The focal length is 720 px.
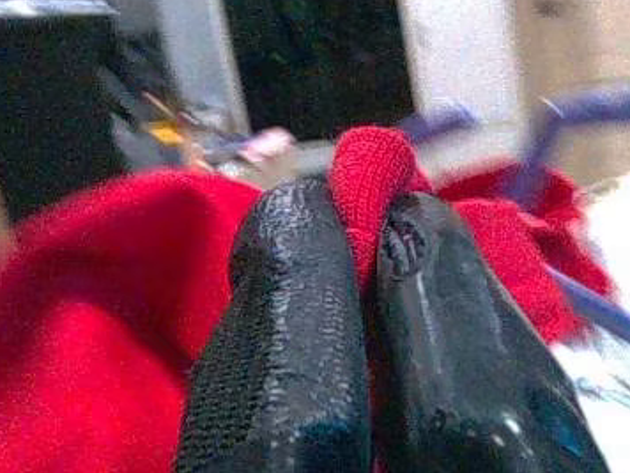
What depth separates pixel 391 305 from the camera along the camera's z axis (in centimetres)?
7.2

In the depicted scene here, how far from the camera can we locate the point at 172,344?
0.508 ft

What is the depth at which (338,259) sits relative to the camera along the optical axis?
0.072m

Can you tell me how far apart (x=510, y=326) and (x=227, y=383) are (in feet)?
0.086

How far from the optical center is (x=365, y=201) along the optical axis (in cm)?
8.3

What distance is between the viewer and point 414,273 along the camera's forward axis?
7.3cm

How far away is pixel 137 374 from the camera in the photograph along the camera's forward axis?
0.149 metres

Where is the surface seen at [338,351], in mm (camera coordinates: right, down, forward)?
(2, 10, 63)

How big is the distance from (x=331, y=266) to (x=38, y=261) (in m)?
0.101

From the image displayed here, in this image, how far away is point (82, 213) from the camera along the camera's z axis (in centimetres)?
15.1

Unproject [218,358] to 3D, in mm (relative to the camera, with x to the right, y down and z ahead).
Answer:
(-9, 11, 66)

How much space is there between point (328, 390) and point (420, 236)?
0.94 inches

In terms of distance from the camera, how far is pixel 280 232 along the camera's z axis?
7.4 cm

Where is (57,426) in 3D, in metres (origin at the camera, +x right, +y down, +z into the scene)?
(-0.048, 0.035, 0.136)

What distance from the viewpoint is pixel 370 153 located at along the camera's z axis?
0.300ft
